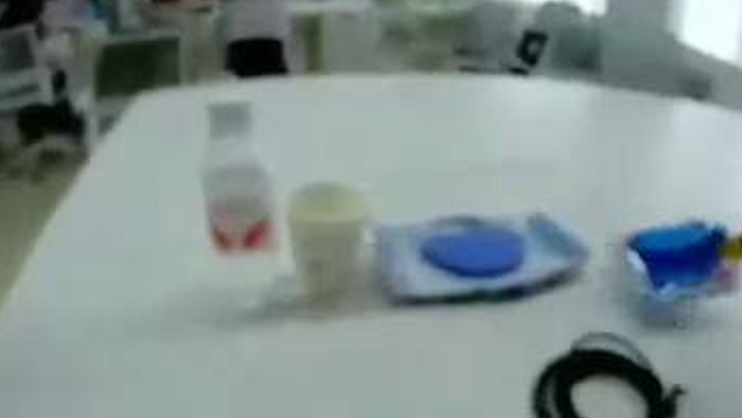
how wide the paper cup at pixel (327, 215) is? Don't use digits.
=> Six centimetres
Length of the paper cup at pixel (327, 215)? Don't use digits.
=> Ten centimetres
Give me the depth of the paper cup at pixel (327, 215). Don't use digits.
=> Thirty-six centimetres
